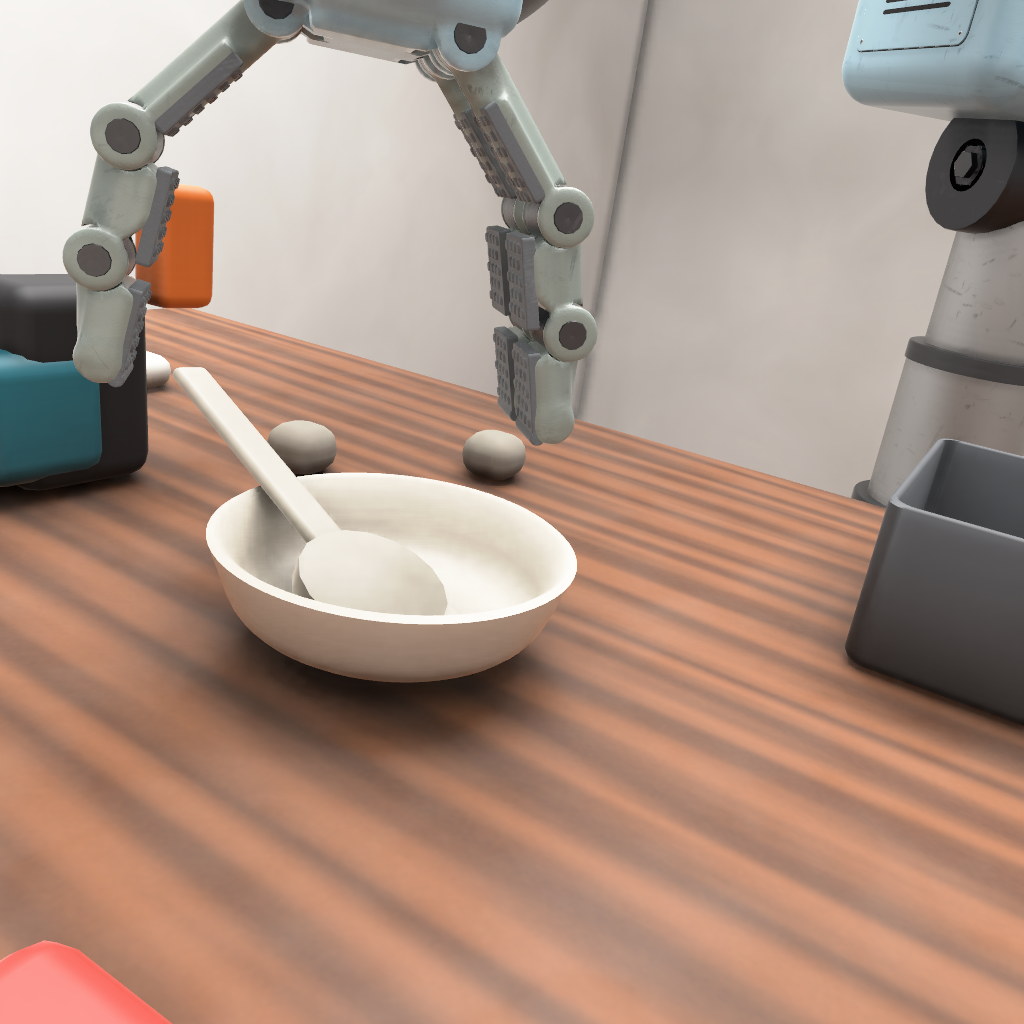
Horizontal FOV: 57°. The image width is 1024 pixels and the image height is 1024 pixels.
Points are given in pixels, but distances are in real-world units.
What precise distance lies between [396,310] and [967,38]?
51.81 inches

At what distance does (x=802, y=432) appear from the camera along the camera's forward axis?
93.98 inches

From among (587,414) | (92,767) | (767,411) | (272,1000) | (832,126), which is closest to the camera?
(272,1000)

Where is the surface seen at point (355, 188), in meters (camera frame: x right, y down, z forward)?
(-0.274, -0.567, 1.639)

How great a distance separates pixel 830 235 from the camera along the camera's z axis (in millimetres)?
2244

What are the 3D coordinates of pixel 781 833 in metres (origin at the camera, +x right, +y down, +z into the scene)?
(0.067, 0.080, 0.232)

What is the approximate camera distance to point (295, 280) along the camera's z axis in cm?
158.2

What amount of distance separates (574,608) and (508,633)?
0.09m

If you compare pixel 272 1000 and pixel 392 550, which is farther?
pixel 392 550

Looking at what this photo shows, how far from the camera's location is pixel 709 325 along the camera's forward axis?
2.45 metres

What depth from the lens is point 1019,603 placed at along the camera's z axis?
0.951 ft

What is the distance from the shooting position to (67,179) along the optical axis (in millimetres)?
1186

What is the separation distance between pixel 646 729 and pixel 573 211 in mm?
144

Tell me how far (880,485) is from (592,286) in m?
1.79

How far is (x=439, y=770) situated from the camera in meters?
0.24

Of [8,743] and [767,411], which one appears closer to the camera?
[8,743]

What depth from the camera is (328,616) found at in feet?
0.76

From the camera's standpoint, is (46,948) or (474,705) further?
(474,705)

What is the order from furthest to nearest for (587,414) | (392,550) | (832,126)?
(587,414), (832,126), (392,550)

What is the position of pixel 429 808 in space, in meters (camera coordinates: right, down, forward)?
(-0.020, 0.070, 0.222)

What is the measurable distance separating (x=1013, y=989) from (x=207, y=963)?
163mm

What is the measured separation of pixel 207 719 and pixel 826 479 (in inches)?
91.29

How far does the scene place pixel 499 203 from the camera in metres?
2.04
